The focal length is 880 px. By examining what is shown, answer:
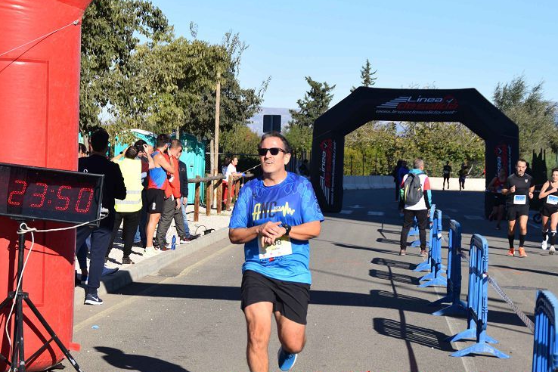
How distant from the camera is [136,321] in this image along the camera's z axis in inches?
367

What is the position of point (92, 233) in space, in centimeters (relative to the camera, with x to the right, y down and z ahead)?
(-214, 54, 1001)

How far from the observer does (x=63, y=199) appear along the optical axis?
6650 mm

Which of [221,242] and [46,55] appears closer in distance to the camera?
[46,55]

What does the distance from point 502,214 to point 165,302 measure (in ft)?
67.3

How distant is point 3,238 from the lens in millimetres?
6650

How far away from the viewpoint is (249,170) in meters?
35.2

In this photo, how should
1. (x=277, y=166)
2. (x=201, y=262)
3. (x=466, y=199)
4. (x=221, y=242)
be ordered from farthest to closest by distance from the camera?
(x=466, y=199) → (x=221, y=242) → (x=201, y=262) → (x=277, y=166)

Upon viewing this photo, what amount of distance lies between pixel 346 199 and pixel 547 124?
39592 millimetres

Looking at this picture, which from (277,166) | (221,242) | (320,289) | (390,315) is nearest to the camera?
(277,166)

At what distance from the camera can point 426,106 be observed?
3232 cm

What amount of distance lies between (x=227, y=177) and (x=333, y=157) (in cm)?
794

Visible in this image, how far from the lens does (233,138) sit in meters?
50.6

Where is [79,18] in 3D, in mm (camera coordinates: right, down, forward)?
(-1568, -1318, 6908)

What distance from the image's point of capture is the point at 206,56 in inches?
1296

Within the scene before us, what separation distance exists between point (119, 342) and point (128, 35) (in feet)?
66.3

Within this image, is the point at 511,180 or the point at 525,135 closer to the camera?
the point at 511,180

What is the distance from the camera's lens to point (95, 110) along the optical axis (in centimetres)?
2522

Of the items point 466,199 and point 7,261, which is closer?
point 7,261

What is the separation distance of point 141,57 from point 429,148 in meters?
47.5

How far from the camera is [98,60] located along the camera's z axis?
2610 centimetres

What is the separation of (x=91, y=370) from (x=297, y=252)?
2294 mm

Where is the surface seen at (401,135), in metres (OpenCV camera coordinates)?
(10.61, -4.34, 76.75)
